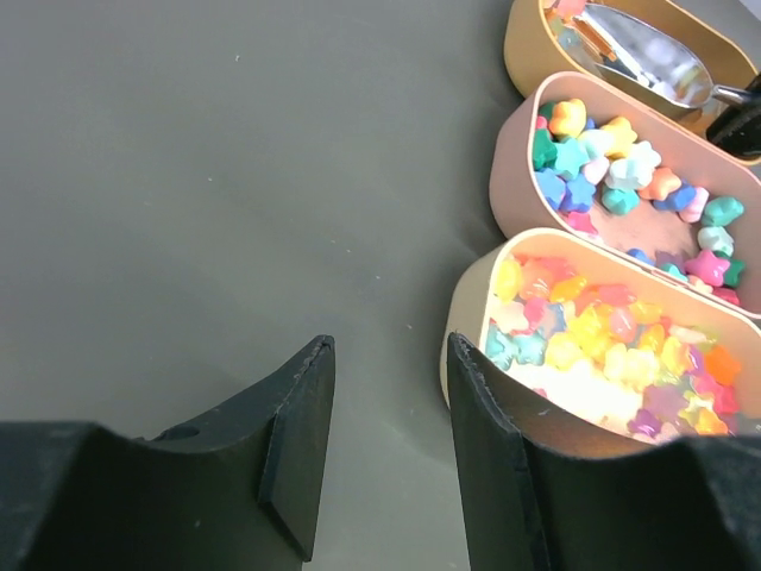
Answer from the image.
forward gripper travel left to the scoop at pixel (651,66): 22 cm
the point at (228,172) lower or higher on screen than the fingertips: higher
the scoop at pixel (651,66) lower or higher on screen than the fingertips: higher
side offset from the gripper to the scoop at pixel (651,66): 17 cm right
